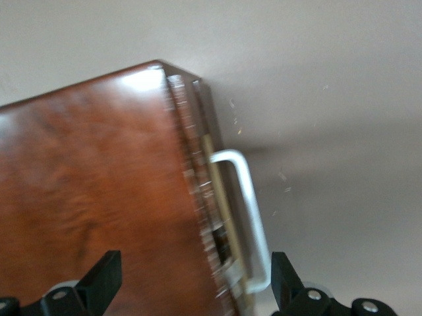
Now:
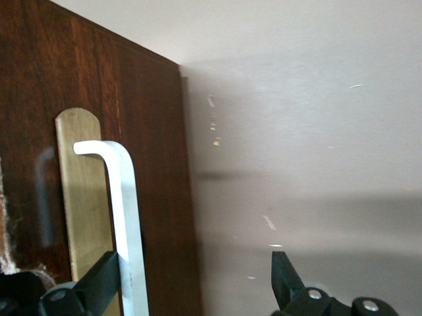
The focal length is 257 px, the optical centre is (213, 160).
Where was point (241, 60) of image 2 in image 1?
[251, 73]
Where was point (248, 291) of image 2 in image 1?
[272, 222]
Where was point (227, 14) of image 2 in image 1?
[237, 40]
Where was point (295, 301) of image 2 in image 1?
on the gripper
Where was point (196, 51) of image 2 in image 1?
[213, 66]
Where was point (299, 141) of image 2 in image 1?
[295, 123]
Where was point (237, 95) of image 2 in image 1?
[251, 97]
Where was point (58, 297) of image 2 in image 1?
on the gripper
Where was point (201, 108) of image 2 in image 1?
[224, 108]
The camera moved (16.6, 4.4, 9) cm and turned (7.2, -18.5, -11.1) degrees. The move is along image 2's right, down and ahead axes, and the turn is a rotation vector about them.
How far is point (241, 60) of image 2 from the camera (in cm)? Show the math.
Match in image 1: (251, 73)
Lens distortion: small
Without the rotation = (251, 73) rotated by (-7.2, 18.5, 11.1) degrees = (355, 118)
Shift in x = 355 - 241 = 114 px
Pixels from centre = 355 - 213 = 142 px
Depth = (focal length * move right - pixels from centre * move ahead) / shift = (257 * 16.6 - 142 * 9) / 114 = (4266.2 - 1278) / 114 = 2988.2 / 114 = 26.2 cm
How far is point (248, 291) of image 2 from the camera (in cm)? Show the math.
Match in image 1: (272, 222)
Lens distortion: small
Without the rotation = (272, 222) rotated by (-7.2, 18.5, 11.1) degrees = (355, 290)
Shift in x = 355 - 248 = 107 px
Pixels from centre = 355 - 213 = 142 px
Depth = (focal length * move right - pixels from centre * move ahead) / shift = (257 * 16.6 - 142 * 9) / 107 = (4266.2 - 1278) / 107 = 2988.2 / 107 = 27.9 cm
